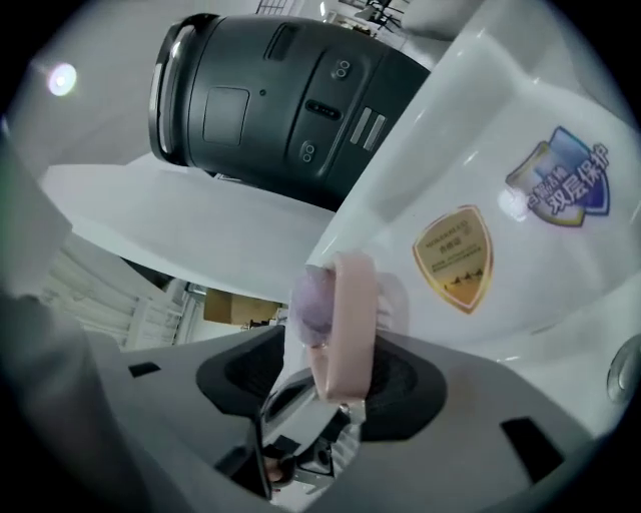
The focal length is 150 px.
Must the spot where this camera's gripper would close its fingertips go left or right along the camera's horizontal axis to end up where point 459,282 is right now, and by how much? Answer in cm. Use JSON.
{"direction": "right", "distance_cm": 6.9}

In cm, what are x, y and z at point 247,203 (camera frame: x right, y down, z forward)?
(-18.2, -13.4, 35.1)

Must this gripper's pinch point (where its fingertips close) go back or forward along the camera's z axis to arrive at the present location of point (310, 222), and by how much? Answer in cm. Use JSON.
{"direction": "forward", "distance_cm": 28.0}

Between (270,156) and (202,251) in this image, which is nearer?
(202,251)

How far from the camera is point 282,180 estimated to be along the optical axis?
0.42 meters

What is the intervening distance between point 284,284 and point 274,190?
0.30 meters

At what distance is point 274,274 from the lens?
318 millimetres

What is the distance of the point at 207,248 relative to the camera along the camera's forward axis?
0.894 ft

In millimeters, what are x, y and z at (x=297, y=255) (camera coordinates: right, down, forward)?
(-48, -2, 329)

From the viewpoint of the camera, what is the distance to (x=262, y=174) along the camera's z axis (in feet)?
1.33

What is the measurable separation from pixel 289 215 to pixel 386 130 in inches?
13.35

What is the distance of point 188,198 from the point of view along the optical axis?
0.979ft

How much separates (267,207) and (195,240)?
0.19m

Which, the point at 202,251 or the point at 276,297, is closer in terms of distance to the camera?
the point at 202,251

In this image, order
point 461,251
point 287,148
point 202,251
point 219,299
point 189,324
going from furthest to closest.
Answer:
point 189,324 > point 219,299 > point 287,148 > point 202,251 > point 461,251

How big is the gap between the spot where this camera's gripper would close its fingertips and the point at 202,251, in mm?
297

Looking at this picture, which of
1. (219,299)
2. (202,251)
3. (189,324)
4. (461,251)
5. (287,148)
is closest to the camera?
(461,251)

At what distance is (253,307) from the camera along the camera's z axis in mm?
1214

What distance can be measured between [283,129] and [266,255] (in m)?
0.32

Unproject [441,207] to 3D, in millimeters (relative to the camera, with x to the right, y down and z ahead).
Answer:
(64, -26, 65)

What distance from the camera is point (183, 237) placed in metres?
0.26

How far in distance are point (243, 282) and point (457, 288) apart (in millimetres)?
392

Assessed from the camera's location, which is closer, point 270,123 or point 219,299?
point 270,123

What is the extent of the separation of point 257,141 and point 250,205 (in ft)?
0.60

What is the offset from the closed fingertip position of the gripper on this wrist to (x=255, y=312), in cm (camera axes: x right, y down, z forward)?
(-54.4, 42.4, 109.9)

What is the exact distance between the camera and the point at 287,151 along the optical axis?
35.8cm

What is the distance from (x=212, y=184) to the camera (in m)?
0.34
